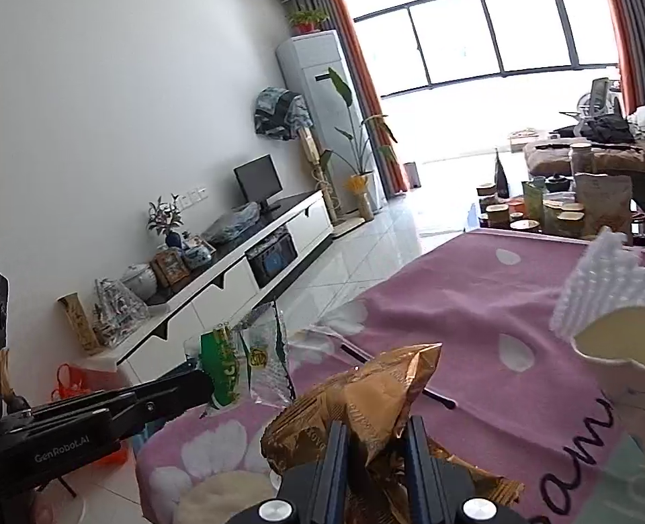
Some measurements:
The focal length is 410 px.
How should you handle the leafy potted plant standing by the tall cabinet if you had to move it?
Hold the pot, not the leaves
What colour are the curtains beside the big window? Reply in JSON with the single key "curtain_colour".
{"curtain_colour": "orange"}
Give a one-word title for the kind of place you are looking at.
Indoors
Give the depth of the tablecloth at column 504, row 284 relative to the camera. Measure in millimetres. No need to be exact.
340
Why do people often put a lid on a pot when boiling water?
A lid keeps the heat in, so the water boils sooner.
